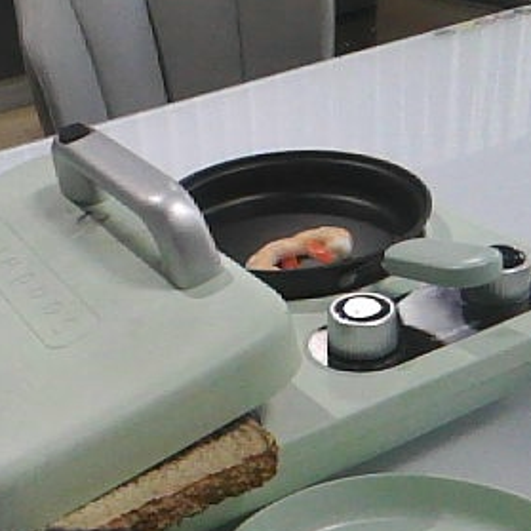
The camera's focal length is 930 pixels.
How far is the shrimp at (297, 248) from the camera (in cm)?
55.4
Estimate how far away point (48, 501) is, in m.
0.360
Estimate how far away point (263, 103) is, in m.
0.940
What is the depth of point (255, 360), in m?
0.380
